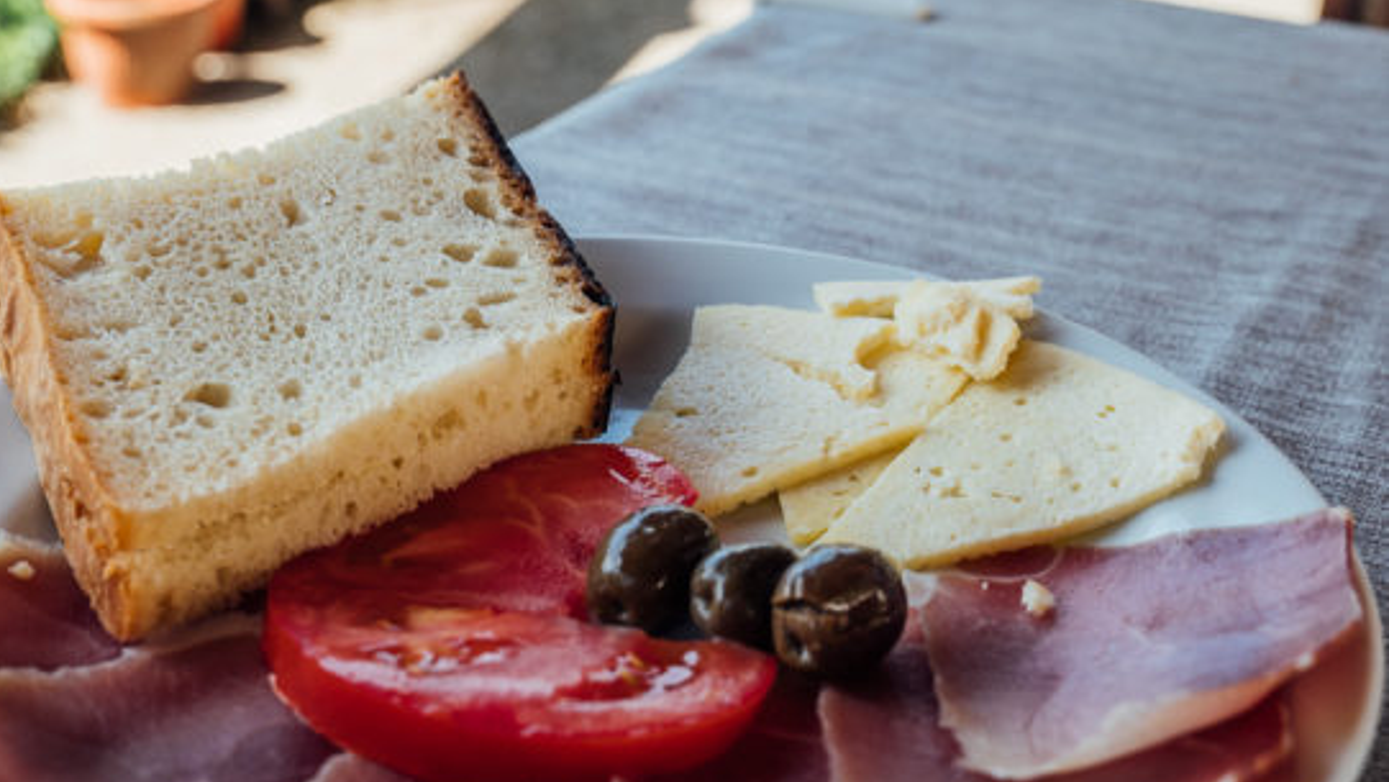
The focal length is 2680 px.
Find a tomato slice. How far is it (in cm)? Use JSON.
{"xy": [503, 639], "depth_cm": 43.9}
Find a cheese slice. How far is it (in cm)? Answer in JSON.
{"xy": [1031, 462], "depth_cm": 48.9}
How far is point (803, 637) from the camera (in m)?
0.436
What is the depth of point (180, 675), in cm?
44.2
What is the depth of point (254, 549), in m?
0.473
